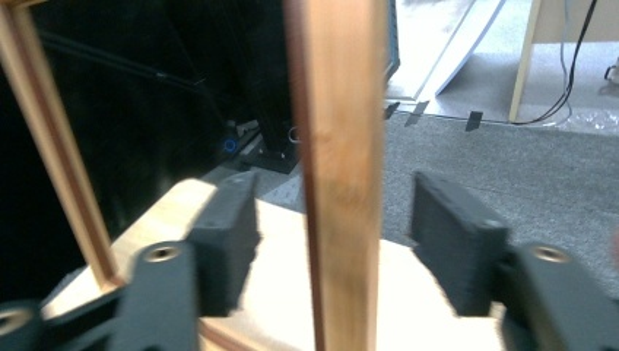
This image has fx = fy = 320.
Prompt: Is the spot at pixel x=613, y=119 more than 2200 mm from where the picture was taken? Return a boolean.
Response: False

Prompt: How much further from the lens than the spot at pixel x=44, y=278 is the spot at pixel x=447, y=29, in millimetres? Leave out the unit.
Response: 1129

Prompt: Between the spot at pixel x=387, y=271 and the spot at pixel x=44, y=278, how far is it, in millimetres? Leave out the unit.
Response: 1132

